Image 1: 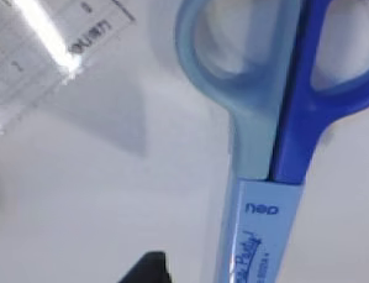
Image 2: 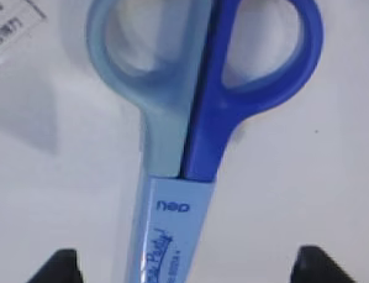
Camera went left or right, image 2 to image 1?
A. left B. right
A
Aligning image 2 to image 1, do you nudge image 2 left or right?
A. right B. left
A
